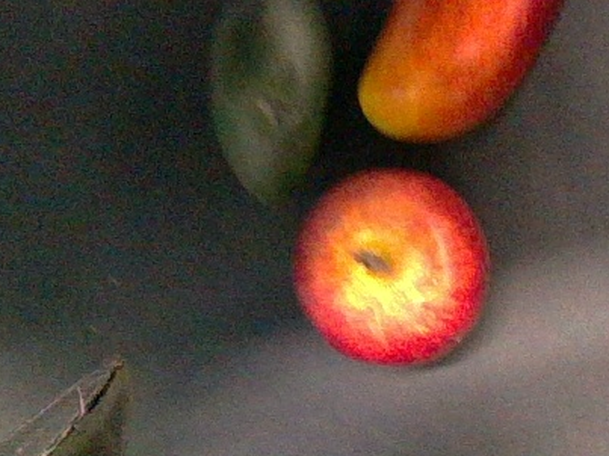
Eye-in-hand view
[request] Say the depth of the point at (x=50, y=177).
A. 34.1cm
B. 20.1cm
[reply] A
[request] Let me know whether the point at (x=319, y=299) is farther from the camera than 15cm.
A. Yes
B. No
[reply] A
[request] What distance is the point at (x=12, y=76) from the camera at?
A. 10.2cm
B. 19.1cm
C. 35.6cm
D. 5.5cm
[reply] C
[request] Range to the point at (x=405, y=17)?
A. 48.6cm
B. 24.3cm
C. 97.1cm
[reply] B
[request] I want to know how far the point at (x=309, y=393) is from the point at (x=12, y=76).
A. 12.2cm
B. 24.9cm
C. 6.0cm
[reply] B
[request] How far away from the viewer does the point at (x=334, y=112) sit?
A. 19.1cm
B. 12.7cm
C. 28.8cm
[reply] C
